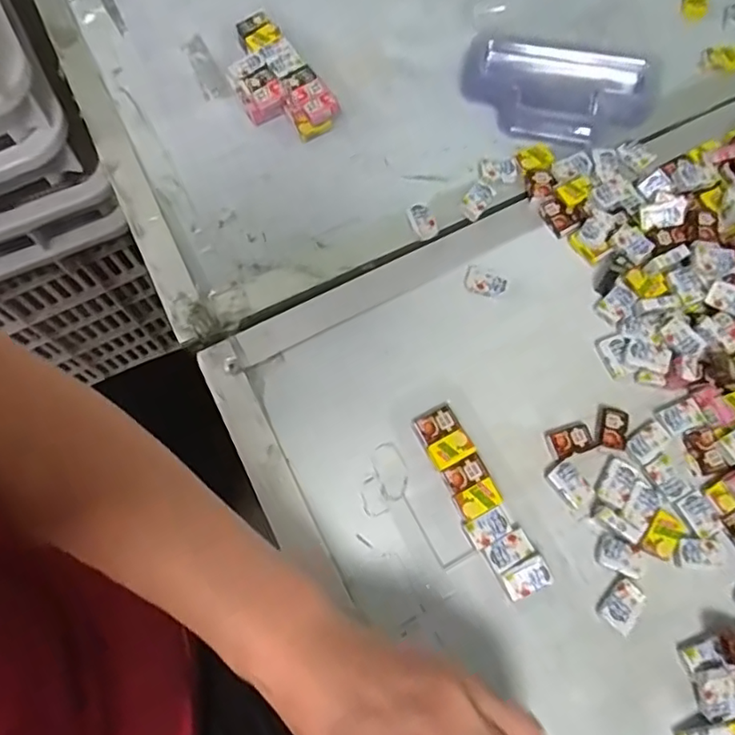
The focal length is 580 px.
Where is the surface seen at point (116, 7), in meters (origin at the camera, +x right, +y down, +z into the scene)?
(-0.215, -0.308, 0.497)

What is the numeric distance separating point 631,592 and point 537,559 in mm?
56

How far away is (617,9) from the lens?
1.583 feet

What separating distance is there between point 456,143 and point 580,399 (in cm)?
21.5

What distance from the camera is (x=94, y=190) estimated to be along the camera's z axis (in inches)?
23.35

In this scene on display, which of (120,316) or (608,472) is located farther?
(120,316)

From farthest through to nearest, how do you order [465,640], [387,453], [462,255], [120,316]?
[120,316] → [462,255] → [387,453] → [465,640]

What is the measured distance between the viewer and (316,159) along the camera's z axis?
1.433ft

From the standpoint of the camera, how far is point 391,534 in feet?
1.136

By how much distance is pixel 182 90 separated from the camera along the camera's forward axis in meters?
0.462

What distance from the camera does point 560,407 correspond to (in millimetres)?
368

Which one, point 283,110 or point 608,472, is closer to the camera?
point 608,472

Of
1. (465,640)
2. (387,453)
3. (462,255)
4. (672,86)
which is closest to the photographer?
(465,640)

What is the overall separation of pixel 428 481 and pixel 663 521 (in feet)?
0.453

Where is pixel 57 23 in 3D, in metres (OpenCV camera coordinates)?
(-0.264, -0.293, 0.494)

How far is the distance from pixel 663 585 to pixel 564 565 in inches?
2.19

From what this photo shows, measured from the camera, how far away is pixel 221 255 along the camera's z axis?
16.27 inches

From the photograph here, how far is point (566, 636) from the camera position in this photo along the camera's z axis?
32.4 cm

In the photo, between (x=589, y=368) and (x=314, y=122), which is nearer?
(x=589, y=368)

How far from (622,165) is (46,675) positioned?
464 millimetres

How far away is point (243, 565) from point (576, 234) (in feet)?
0.987

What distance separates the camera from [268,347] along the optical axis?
1.259 ft

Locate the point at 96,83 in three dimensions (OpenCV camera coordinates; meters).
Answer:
(-0.220, -0.230, 0.471)
